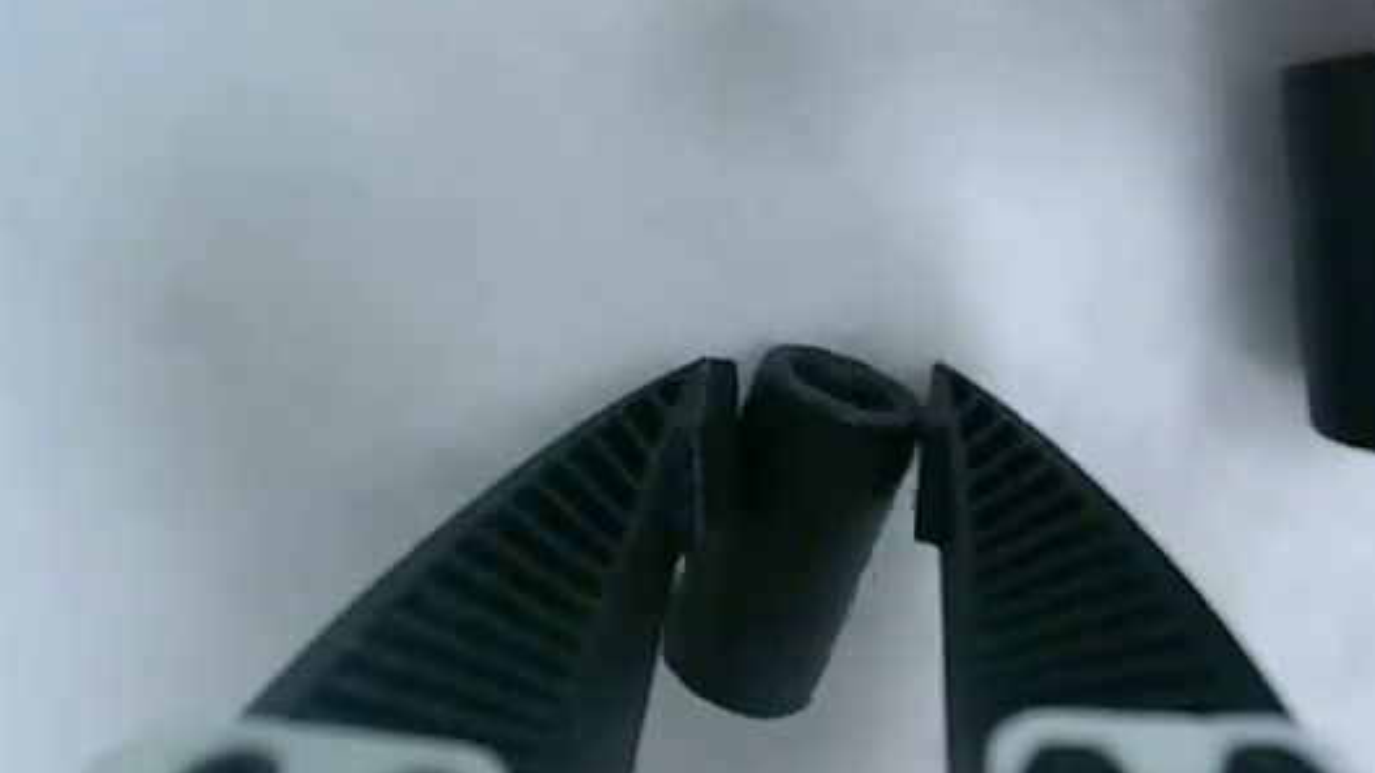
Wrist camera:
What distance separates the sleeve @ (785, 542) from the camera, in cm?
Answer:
12.8 centimetres
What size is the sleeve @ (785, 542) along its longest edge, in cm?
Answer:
4.5 centimetres
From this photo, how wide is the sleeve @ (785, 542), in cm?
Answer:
1.7 centimetres
